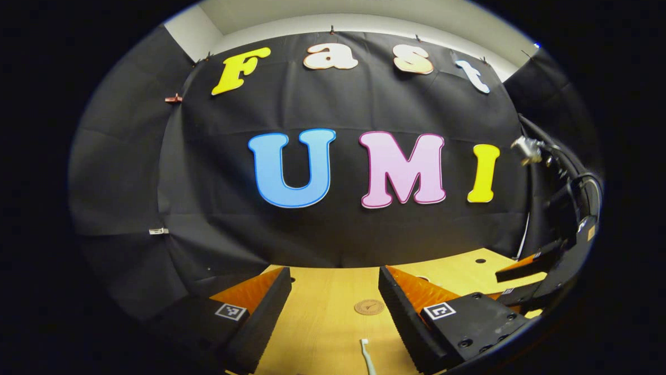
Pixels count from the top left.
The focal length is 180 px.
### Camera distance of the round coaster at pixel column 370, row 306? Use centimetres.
42.2 centimetres

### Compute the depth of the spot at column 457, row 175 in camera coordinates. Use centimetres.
62.3 centimetres

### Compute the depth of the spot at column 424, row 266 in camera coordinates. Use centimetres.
63.9 centimetres

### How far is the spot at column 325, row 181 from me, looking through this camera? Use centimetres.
64.1 centimetres

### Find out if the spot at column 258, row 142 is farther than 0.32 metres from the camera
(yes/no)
yes

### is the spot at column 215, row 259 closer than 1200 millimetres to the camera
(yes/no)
yes

